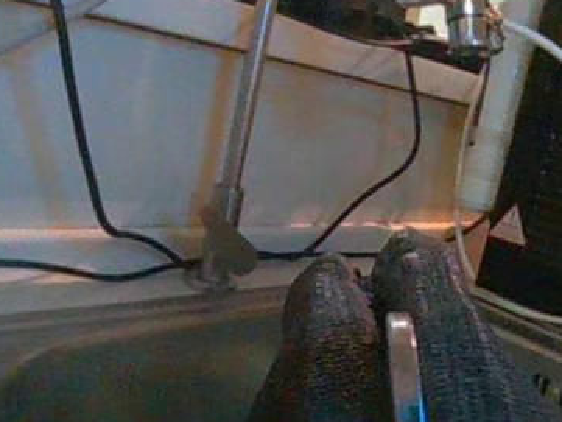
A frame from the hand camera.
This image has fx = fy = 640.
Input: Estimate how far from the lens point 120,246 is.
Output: Looks like 51.9 cm.
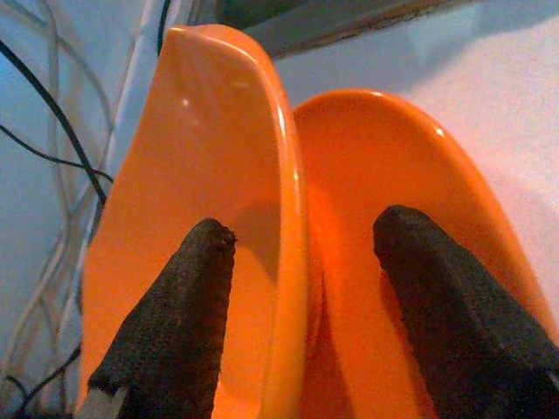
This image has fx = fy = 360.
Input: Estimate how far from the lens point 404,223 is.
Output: Looks like 9.0 cm.
